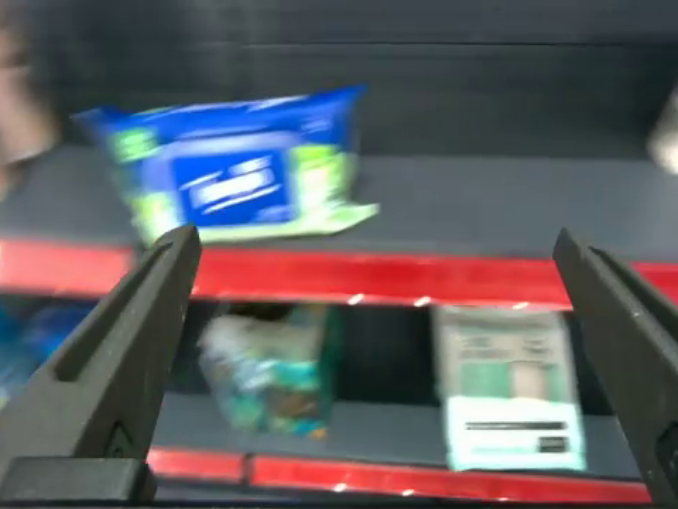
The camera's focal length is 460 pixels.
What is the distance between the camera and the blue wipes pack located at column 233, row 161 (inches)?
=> 14.2
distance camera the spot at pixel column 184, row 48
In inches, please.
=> 23.8
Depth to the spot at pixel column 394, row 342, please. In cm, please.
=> 77.3
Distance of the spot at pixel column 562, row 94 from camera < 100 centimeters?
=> Yes
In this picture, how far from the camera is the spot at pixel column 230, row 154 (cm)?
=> 35.9
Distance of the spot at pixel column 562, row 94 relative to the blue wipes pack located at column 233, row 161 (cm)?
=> 39.0
